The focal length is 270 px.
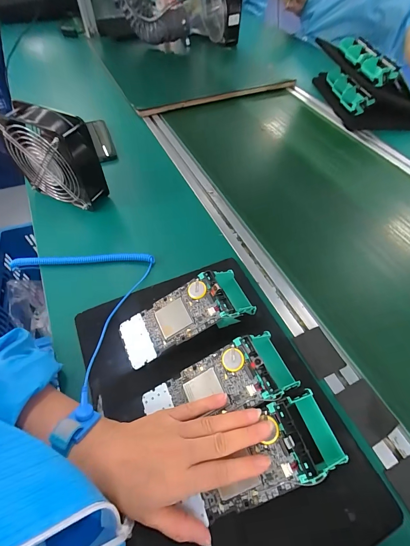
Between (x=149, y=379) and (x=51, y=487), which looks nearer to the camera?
(x=51, y=487)

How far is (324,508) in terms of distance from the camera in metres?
0.266

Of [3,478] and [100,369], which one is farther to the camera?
[100,369]

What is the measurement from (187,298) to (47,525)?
233 millimetres

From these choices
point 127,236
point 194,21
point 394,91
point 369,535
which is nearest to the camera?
point 369,535

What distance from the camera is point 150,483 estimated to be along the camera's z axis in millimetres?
235

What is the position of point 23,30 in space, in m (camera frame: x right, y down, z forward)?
(-0.770, -1.026, 1.155)

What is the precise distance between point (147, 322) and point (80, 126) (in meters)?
0.319

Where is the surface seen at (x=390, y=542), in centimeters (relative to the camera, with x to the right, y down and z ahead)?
(17.2, 24.9, 25.3)

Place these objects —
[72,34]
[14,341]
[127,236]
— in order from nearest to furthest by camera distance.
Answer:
[14,341]
[127,236]
[72,34]

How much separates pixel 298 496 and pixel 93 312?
31.9 centimetres

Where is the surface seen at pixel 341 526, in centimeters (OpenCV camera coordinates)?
(12.8, 23.7, 25.5)

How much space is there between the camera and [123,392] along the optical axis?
1.076ft

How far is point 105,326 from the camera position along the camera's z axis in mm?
358

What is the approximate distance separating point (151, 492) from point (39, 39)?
5.227 feet

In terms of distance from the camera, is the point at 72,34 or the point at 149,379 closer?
the point at 149,379

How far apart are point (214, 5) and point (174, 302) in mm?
1035

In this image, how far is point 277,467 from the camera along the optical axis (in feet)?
0.832

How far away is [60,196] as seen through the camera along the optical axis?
0.510 m

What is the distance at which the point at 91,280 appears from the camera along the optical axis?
0.461 meters

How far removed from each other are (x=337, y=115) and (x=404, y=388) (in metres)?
0.856

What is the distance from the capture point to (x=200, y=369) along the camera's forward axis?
1.014 feet

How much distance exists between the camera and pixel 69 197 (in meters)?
0.503
